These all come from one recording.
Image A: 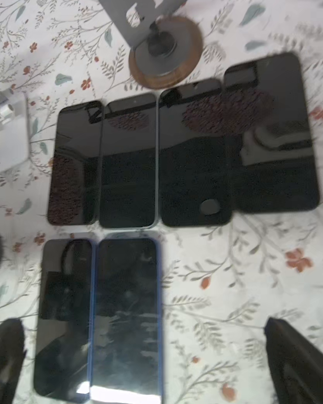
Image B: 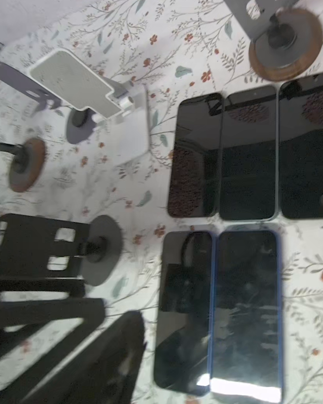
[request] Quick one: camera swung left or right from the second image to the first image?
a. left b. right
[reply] b.
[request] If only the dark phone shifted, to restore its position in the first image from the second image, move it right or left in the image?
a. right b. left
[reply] b.
